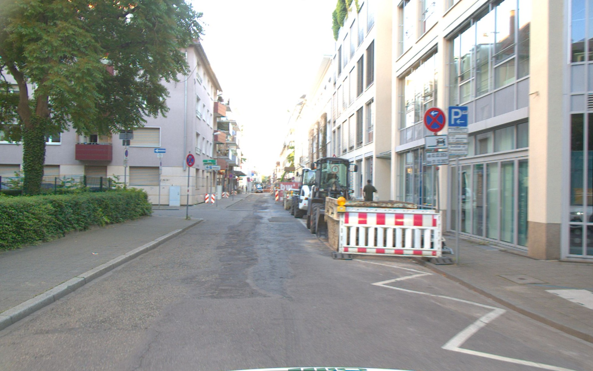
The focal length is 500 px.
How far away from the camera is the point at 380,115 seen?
91.2ft

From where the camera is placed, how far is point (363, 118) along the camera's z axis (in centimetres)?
3212

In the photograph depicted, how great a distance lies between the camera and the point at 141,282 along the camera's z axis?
8080 mm

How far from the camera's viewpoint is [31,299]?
6.62 metres

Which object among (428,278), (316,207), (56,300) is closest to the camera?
(56,300)

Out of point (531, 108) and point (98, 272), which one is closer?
point (98, 272)

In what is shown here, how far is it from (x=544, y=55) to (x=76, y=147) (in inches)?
1317

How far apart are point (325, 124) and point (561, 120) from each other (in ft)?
132

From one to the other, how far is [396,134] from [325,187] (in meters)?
6.86

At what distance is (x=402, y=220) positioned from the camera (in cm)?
1086

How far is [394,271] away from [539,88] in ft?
17.8

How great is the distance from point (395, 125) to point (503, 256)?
43.9 ft

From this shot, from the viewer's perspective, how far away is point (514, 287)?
7.77 meters

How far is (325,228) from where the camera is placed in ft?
51.9

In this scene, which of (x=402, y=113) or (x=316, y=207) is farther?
(x=402, y=113)

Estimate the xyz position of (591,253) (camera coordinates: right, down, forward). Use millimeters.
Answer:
(6089, 1413, 10471)

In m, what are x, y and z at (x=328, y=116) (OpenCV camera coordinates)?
(2.75, -6.32, 49.90)

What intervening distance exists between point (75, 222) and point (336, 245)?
7.39 m

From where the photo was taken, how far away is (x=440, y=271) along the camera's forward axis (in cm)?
939

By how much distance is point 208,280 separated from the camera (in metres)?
8.10

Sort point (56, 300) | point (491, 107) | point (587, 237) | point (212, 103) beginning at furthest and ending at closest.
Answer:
point (212, 103) → point (491, 107) → point (587, 237) → point (56, 300)

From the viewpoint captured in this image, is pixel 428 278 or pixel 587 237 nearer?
pixel 428 278

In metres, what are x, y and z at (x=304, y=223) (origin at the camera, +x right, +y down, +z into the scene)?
(0.11, 1.65, 21.09)
